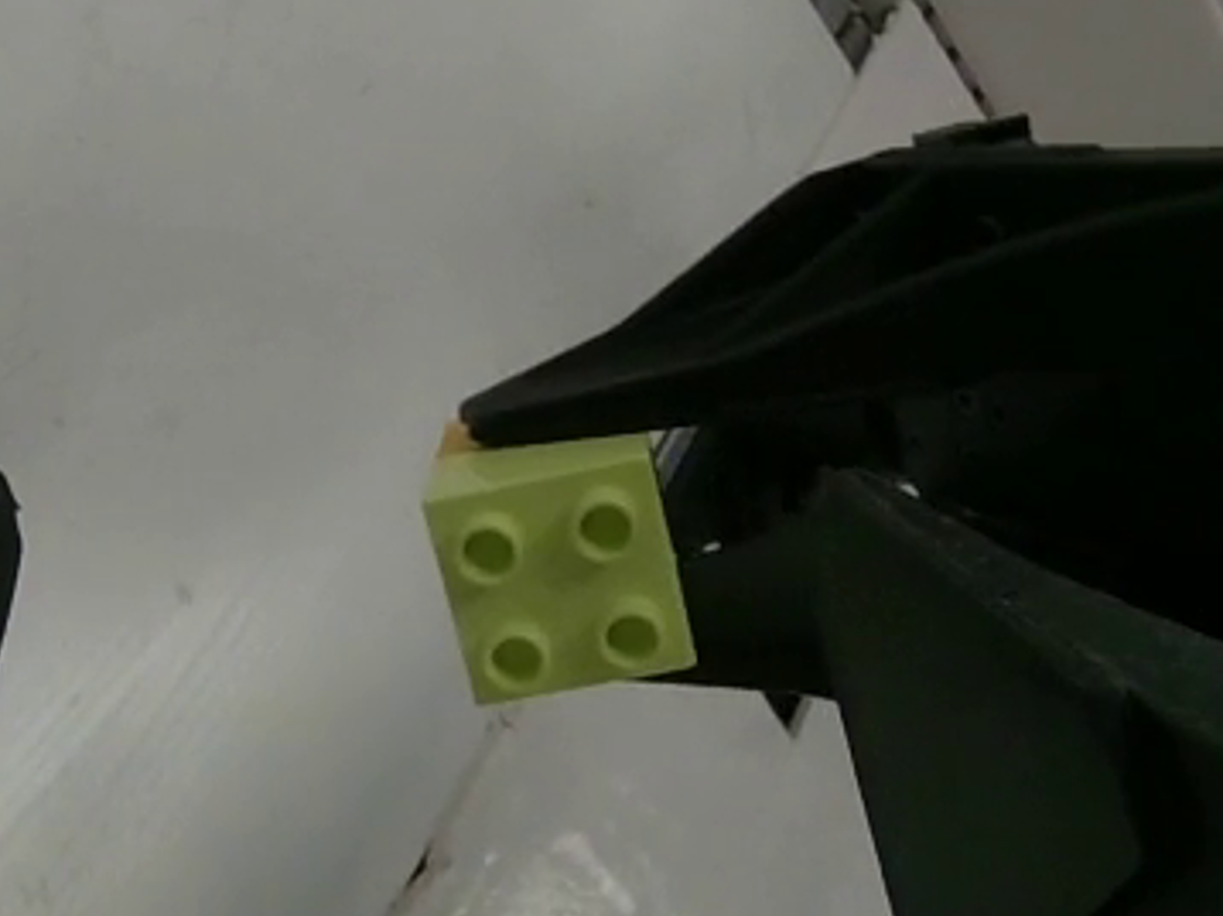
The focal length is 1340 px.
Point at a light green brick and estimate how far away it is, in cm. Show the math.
Pixel: (555, 548)
Edges: (533, 450), (579, 684)
Size in pixels = √((579 - 533)² + (684 - 450)²) = 238 px
Physical size ≈ 3.2 cm
Distance = focal length · physical size / size in pixels = 1340 · 3.2 / 238 = 18.0 cm
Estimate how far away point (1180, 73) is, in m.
0.694
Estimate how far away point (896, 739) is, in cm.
12.2
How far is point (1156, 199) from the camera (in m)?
0.167
